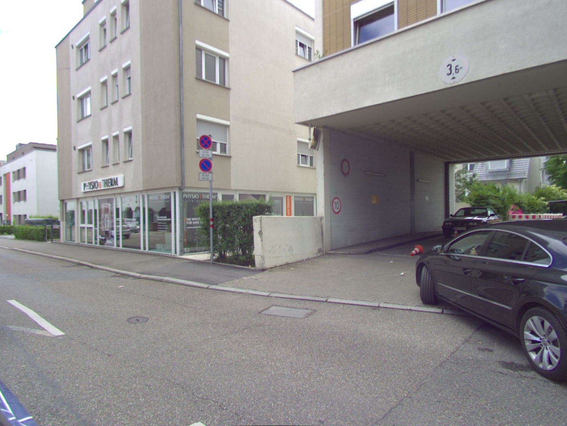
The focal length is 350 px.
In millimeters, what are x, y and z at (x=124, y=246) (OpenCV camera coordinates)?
(-7665, 1583, 16919)

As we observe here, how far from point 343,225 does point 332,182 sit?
5.06 ft

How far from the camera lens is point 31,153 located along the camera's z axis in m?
47.1

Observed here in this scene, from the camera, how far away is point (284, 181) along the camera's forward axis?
56.1 feet

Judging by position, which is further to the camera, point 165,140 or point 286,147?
point 286,147

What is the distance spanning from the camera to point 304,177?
18.3m

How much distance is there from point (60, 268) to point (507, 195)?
27.4 m

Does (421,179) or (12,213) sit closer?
(421,179)

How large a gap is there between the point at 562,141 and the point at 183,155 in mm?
15207

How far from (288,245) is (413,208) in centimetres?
893

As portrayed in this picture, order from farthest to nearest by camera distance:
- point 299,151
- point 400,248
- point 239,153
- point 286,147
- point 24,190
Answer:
1. point 24,190
2. point 299,151
3. point 286,147
4. point 239,153
5. point 400,248

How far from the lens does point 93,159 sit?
58.2ft

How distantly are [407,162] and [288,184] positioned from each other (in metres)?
5.58

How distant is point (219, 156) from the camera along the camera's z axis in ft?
46.4

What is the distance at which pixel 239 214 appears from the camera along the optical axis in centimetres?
972

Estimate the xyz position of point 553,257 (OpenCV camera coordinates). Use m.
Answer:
(2.47, 0.39, 3.28)

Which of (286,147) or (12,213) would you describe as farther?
(12,213)

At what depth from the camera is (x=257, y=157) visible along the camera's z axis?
15.8 m

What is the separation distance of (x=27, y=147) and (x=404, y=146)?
2041 inches

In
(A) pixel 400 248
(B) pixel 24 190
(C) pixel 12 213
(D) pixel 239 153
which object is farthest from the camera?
(C) pixel 12 213

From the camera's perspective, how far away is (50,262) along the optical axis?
13.4 meters

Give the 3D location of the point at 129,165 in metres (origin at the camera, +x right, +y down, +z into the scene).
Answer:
(-6.60, -1.97, 15.06)

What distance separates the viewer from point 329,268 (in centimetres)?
915
